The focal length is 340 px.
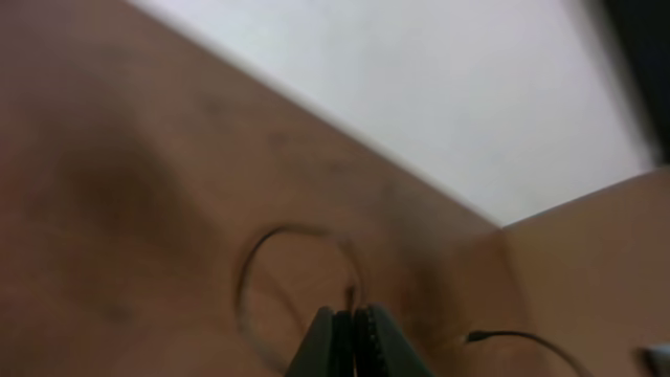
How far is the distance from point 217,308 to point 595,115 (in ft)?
2.434

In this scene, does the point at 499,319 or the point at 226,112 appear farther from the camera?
the point at 499,319

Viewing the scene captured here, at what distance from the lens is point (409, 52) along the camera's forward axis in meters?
0.500

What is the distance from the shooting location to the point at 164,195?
1.098 ft

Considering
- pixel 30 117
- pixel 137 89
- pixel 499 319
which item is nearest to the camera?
pixel 30 117

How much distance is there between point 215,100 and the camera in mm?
436

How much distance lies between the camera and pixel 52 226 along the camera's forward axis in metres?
0.258

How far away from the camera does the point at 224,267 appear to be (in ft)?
1.148

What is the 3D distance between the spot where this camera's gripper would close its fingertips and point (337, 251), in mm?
400

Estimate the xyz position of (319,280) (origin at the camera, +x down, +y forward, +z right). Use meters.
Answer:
(0.117, 0.442, -0.023)

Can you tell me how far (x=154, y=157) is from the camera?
343 mm

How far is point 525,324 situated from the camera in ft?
2.753

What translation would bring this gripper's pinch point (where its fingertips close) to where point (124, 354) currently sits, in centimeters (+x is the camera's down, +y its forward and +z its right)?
(9.3, 16.3, -16.3)

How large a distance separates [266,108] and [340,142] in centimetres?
16.3

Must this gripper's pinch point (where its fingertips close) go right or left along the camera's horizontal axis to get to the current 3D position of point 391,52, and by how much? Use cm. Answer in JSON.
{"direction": "right", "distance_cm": 8.0}

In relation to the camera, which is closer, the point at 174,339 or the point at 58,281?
the point at 58,281

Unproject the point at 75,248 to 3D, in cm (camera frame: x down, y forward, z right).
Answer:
(4.6, 26.3, -20.5)

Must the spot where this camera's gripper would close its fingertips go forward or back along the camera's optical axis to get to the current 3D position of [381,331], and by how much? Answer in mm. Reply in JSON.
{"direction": "back", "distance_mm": 24}

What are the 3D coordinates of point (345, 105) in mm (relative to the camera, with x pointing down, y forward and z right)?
(-145, 579, 15)

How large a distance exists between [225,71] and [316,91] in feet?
0.474

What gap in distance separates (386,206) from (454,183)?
26.4 cm

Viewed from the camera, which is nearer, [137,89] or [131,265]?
[131,265]

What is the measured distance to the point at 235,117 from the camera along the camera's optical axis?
0.450 m

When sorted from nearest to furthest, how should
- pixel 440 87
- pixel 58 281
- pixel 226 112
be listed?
pixel 58 281 < pixel 226 112 < pixel 440 87

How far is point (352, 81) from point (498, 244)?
2.296 ft

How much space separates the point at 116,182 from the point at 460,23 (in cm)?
46.1

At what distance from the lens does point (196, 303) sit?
0.315 metres
